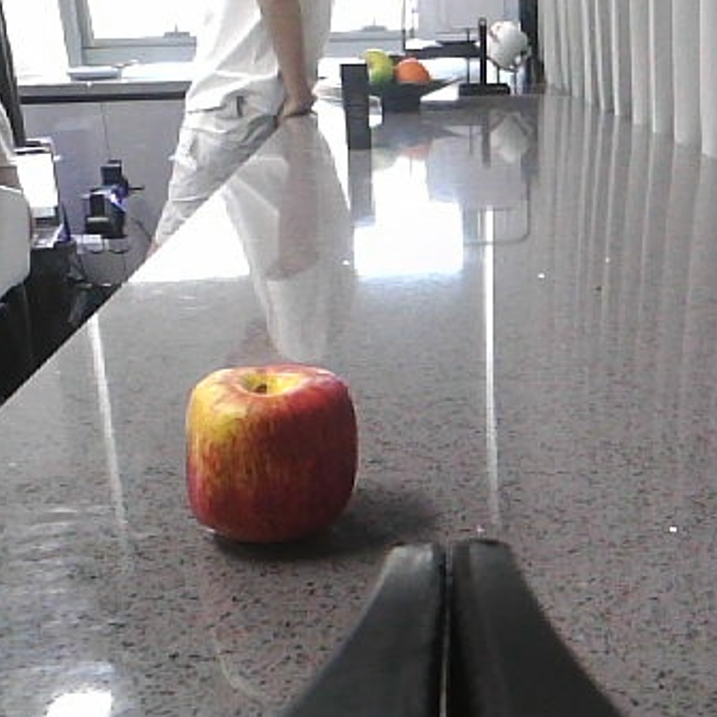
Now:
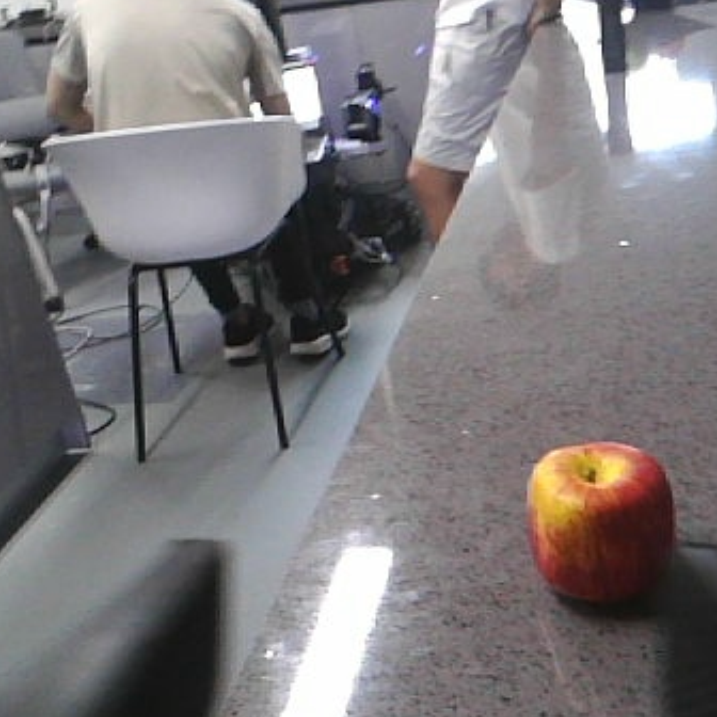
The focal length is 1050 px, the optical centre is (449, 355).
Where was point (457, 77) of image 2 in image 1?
[204, 162]
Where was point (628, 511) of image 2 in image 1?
[299, 419]
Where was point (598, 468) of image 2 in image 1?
[271, 383]
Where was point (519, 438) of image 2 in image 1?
hidden
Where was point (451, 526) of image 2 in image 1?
[100, 487]
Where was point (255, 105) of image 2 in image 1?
out of view
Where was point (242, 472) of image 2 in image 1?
out of view
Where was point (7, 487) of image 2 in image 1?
out of view
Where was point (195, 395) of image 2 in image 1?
out of view
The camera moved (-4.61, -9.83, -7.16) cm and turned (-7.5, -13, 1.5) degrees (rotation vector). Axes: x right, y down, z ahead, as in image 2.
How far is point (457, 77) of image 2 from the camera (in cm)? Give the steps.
Match in image 1: (204, 162)
Lens distortion: small
With the camera's turn undone = (204, 162) rotated by (7.5, 13, -1.5) degrees = (436, 26)
Disparity in y = 26 − 77 = -51 px
Pixels from centre = 26 − 355 = -329 px
Depth = (focal length × move down − pixels from centre × move ahead) / disparity = (1050 × (-9.83) − (-329) × (-7.16)) / (-51) = (-10321.5 − 2355.64) / (-51) = -12677.14 / (-51) = 248.6 cm
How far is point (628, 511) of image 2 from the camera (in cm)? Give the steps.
Match in image 1: (299, 419)
Lens distortion: small
With the camera's turn undone = (299, 419) rotated by (7.5, 13, -1.5) degrees = (539, 282)
Disparity in y = 282 − 511 = -229 px
Pixels from centre = 282 − 355 = -73 px
Depth = (focal length × move down − pixels from centre × move ahead) / disparity = (1050 × (-9.83) − (-73) × (-7.16)) / (-229) = (-10321.5 − 522.68) / (-229) = -10844.18 / (-229) = 47.4 cm
